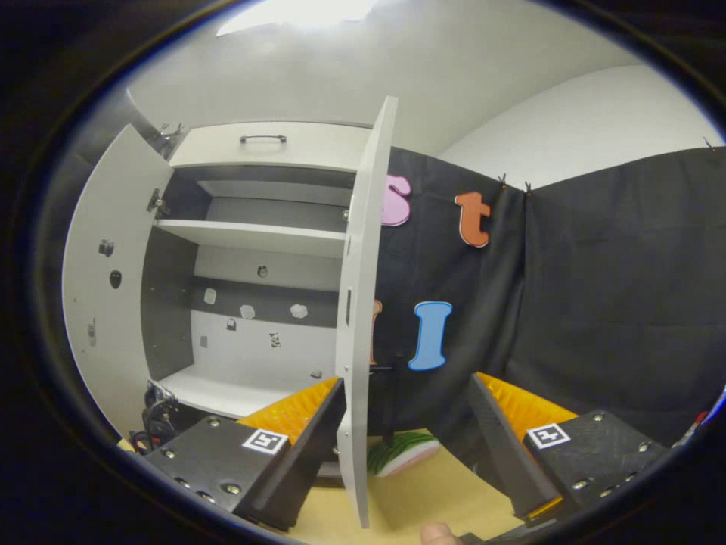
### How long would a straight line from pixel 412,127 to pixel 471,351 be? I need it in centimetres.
Approximately 214.1 centimetres.

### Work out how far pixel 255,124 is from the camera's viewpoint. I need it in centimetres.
Approximately 44.1 centimetres.

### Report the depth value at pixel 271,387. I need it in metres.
Approximately 0.660 metres.

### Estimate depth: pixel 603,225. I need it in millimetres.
Approximately 534 millimetres.

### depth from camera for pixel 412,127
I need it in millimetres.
Approximately 1857 millimetres.

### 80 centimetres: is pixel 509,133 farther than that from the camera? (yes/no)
Yes.

